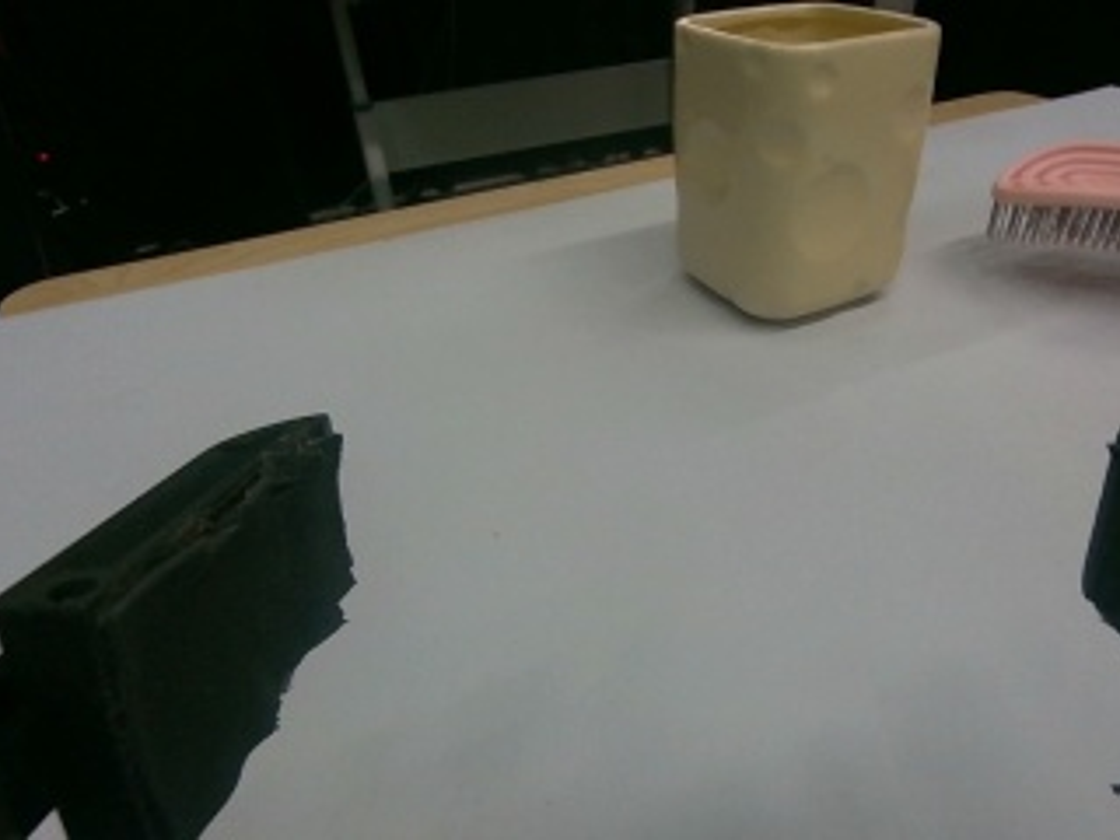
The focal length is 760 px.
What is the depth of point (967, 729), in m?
0.175
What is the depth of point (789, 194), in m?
0.285
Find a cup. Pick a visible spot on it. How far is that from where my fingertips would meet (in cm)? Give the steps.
Where the fingertips would meet: pixel (708, 471), depth ≈ 11.4 cm
Cup: pixel (799, 75), depth ≈ 26.1 cm
Forward = object depth - fingertip depth = 26.1 - 11.4 = 14.7 cm
Right of the fingertips ≈ 4.4 cm
Down from the fingertips ≈ -12.7 cm
Total distance = √(forward² + right² + down²) = √(14.7² + 4.4² + (-12.7)²) = 19.9 cm
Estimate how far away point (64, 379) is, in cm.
30.8
